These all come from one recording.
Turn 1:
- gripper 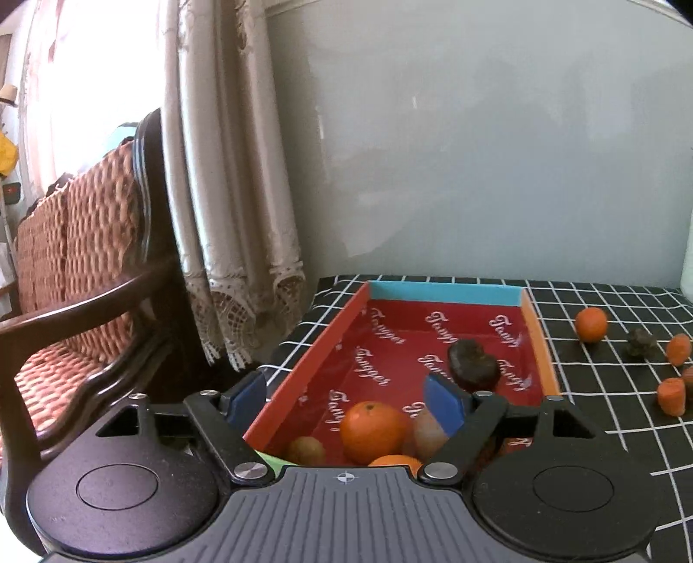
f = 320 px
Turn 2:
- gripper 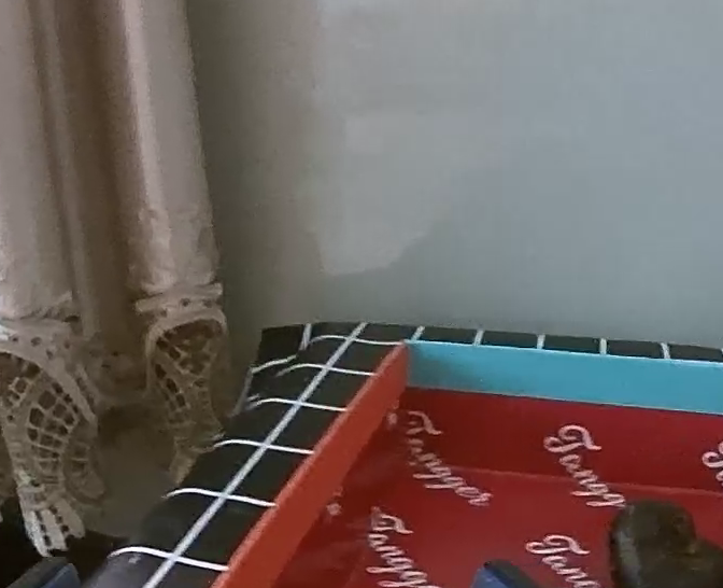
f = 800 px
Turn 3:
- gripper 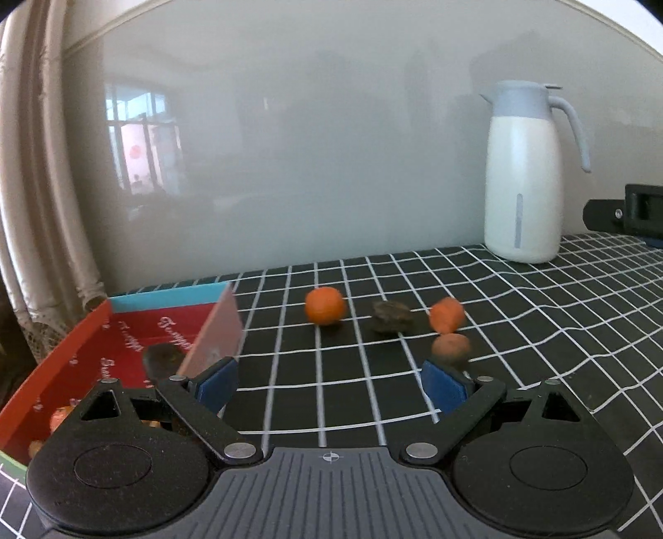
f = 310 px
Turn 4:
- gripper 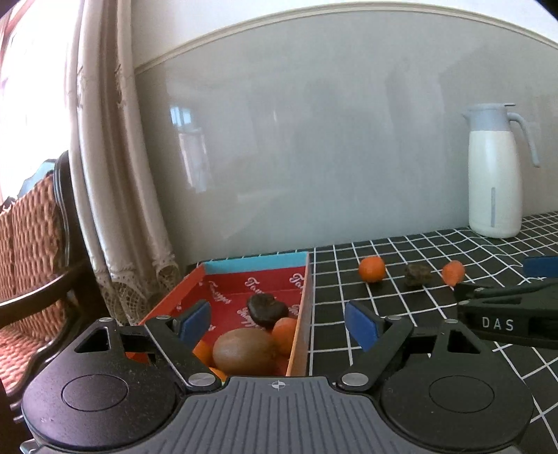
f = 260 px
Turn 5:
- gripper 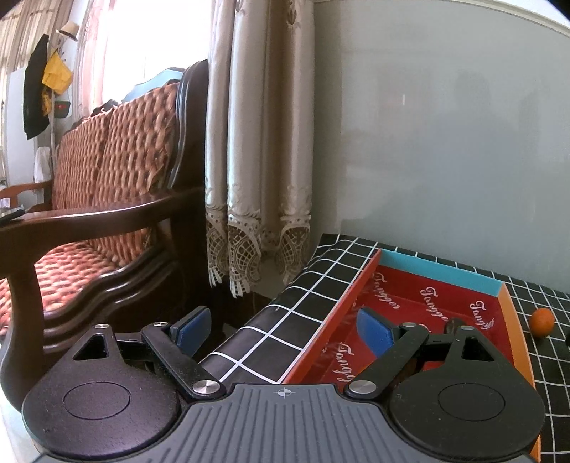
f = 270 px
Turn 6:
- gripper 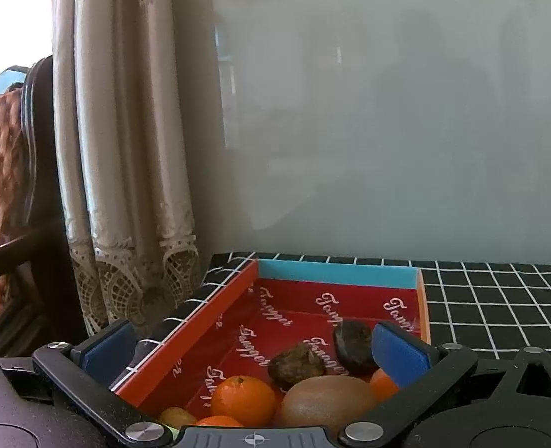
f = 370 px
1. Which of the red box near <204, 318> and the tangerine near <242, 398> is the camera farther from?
the red box
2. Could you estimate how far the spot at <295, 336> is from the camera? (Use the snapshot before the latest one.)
around 24.3 centimetres
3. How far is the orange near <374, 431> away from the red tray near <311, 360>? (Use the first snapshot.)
around 7.2 centimetres
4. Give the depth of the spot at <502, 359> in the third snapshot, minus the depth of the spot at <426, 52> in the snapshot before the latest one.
-11.3 centimetres
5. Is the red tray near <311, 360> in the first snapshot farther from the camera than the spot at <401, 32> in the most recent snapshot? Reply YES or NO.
NO
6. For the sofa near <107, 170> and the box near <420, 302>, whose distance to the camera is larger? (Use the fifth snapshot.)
the sofa
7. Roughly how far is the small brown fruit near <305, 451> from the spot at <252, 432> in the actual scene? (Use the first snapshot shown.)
around 4.0 centimetres
